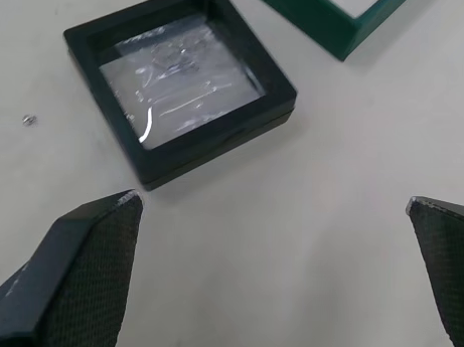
Question: Check whether the box at column 185, row 85 measures more than 3 cm from side to side. Answer yes or no.
Answer: yes

